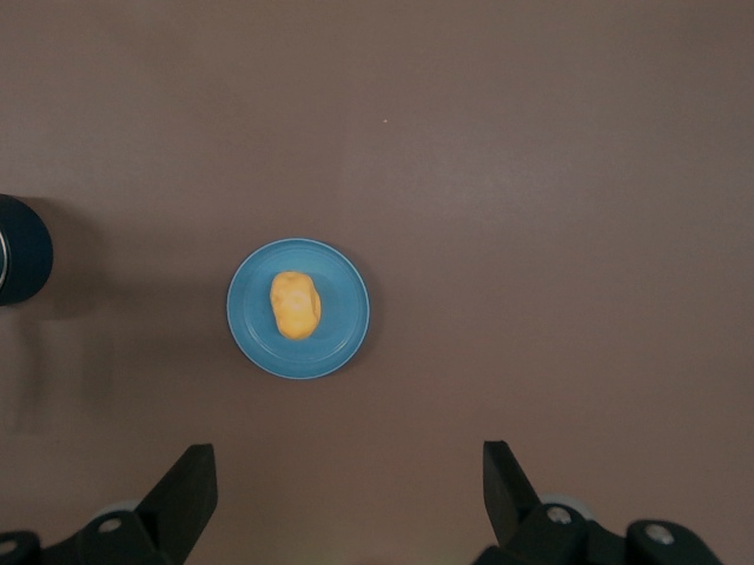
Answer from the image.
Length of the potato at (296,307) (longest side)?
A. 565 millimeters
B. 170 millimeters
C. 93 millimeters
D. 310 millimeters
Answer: C
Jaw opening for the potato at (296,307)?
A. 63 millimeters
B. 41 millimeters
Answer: A
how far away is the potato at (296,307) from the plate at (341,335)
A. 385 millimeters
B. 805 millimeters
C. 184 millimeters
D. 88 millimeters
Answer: D
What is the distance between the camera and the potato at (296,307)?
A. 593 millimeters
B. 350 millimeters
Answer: A
